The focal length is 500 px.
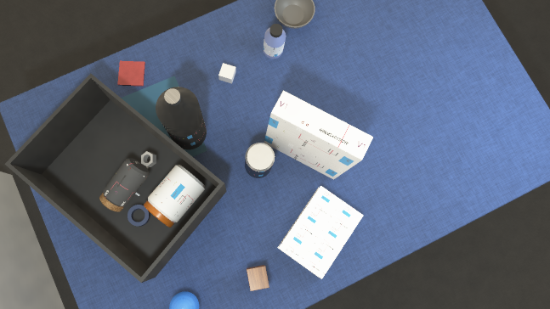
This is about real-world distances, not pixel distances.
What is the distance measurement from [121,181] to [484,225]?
4.450ft

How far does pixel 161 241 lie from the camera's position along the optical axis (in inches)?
46.22

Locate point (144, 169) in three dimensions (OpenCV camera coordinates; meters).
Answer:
(-0.303, 0.035, 1.144)

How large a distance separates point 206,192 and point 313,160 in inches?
10.74

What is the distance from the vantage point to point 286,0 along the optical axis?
129.4cm

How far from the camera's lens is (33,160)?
1.098 m

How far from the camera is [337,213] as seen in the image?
118.2cm

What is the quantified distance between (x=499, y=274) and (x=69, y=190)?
149.6cm

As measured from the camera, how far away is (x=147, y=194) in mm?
1191

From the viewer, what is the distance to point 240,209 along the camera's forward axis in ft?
3.949

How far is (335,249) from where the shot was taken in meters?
1.167

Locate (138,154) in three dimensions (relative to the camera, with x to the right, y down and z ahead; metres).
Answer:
(-0.336, 0.001, 1.206)

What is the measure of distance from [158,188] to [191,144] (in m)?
0.130

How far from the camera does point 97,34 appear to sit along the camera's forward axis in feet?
6.192

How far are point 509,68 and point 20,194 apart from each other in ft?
5.367

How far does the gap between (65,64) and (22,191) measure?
50.1 cm

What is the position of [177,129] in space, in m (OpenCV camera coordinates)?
(-0.199, -0.051, 1.000)

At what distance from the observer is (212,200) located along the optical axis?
1.070 metres
